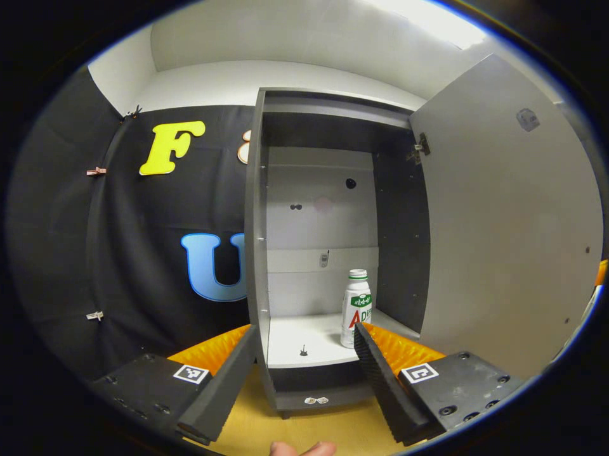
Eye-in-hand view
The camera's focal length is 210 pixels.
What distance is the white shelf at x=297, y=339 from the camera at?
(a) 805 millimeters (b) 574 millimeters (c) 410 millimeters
(c)
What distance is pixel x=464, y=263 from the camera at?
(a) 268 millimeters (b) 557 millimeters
(a)
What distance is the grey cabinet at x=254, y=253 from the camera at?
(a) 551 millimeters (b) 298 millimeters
(b)
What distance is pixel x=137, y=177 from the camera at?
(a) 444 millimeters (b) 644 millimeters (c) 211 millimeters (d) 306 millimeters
(b)
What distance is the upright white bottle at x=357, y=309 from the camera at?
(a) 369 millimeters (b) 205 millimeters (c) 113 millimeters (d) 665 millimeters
(a)
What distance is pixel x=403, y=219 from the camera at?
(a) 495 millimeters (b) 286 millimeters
(a)
